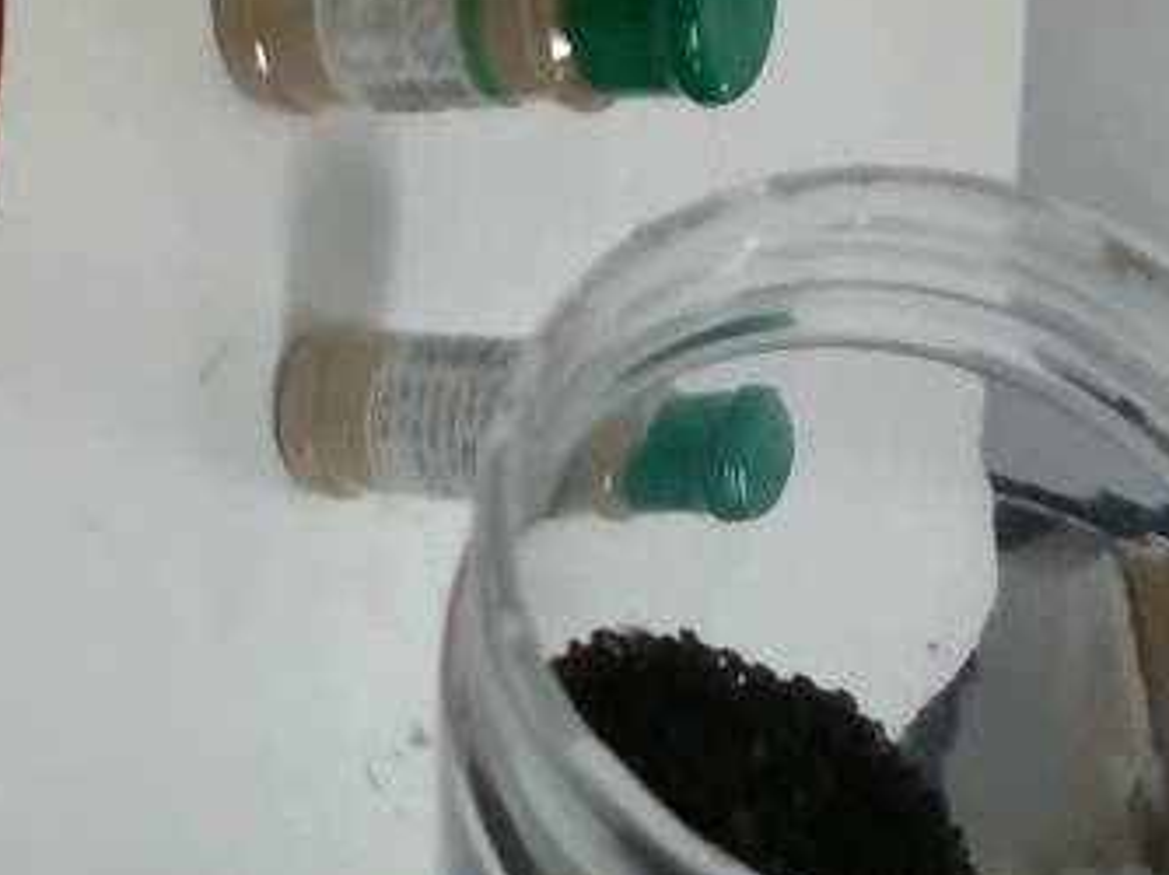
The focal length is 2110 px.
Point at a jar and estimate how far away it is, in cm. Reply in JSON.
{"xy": [379, 12], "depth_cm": 38.3}
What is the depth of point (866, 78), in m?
0.648
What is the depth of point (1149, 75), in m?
0.940
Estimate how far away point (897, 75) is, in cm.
66.6
